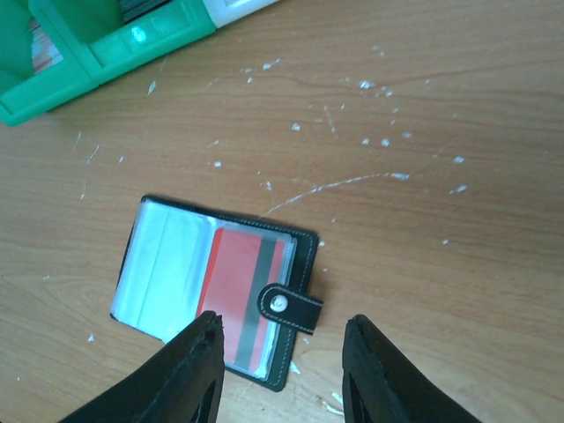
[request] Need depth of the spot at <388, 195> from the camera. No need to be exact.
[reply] 22 centimetres
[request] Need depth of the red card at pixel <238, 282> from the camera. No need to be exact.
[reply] 23 centimetres
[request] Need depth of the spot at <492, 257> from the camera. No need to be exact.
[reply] 19 centimetres
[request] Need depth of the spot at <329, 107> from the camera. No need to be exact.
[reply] 24 centimetres
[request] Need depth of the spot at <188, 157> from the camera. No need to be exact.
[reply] 28 centimetres
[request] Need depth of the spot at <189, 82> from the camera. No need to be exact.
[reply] 29 centimetres
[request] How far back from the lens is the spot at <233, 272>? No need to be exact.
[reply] 24 centimetres
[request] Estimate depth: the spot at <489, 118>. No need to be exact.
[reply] 20 centimetres
